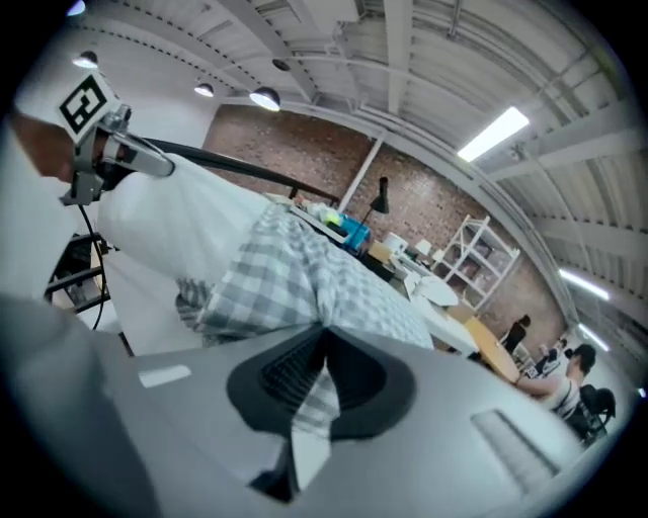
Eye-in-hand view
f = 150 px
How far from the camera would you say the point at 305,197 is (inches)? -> ~125.9 in
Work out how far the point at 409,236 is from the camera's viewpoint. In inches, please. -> ~104.6 in
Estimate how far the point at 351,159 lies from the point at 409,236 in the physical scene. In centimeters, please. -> ~186.4 cm
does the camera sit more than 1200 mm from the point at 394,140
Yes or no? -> yes
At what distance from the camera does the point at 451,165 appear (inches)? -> ~82.4 in
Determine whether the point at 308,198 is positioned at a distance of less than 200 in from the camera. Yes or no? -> yes
